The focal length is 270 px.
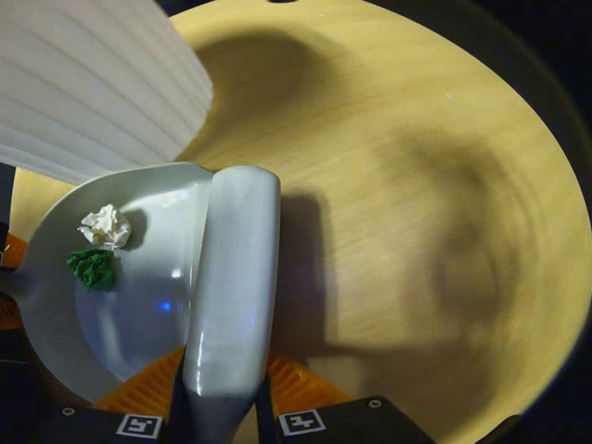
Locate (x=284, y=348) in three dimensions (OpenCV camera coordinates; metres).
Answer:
(-0.002, 0.083, 0.143)

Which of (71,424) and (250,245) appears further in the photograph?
(250,245)

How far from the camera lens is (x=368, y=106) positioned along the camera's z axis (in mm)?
187

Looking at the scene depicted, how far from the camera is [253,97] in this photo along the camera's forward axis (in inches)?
8.31

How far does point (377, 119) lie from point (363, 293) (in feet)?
0.447

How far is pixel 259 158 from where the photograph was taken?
189mm

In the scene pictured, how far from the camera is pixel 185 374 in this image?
0.087 meters

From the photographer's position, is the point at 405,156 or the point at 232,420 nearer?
the point at 232,420

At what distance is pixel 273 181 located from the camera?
127 mm

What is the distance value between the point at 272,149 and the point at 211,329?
146 millimetres

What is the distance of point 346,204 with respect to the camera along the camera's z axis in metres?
0.167

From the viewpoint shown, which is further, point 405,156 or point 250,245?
point 405,156

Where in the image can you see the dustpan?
(128, 297)

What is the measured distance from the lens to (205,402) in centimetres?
8.2

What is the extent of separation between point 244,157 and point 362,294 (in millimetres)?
133

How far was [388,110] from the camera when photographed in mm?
183

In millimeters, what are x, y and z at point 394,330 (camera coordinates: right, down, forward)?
(63, 66, 138)

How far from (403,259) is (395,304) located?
2.9 cm
